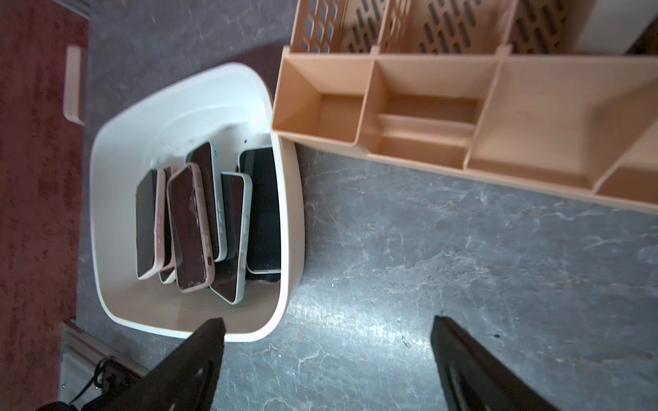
Of the white storage box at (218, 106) and the white-rimmed phone at (149, 193), the one the claw is nearest to is the white storage box.
